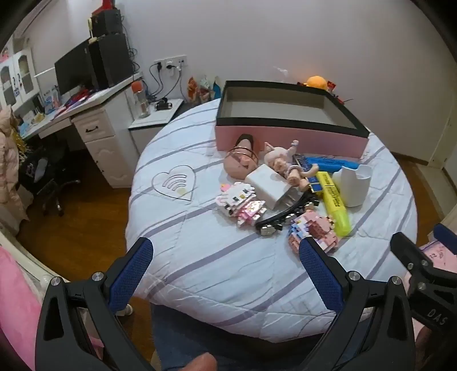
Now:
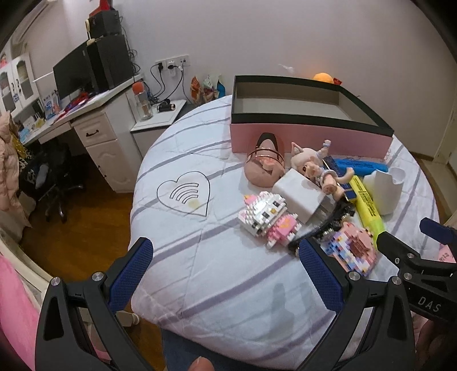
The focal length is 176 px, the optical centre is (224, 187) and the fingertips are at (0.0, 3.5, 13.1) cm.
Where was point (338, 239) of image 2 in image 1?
[297, 222]
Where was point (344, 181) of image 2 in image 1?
[309, 175]
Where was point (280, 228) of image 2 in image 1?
[247, 210]
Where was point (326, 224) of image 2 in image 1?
[290, 210]
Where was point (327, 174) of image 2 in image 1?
[293, 168]
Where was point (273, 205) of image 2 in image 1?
[243, 192]
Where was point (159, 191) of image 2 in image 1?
[154, 180]
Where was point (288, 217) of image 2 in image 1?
[255, 202]
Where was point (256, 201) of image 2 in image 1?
[229, 188]
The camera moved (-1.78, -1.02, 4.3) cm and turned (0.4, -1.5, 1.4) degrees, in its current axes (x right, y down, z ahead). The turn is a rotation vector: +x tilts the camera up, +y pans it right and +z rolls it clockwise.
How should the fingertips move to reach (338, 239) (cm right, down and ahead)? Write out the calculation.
Same point in image 1: (297, 222)
Lens distortion: too large to triangulate
Depth by eye: about 12.6 cm
Right of the camera: about 10.0 cm
Down from the camera: about 4.6 cm
From the fingertips = (right, down, depth) - fingertips = (10.0, 4.6, 12.6) - (0.0, 3.5, 13.1) = (10.0, 1.1, -0.5) cm
Would closing now pinch that exact spot? no
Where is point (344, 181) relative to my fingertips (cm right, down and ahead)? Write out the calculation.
Same point in image 1: (309, 175)
Lens distortion: too large to triangulate
Depth by eye: about 15.8 cm
Right of the camera: about 13.0 cm
Down from the camera: about -0.7 cm
From the fingertips = (right, down, depth) - fingertips = (13.0, -0.7, 15.8) - (0.0, 3.5, 13.1) = (13.0, -4.2, 2.7) cm
Would closing now pinch that exact spot? no
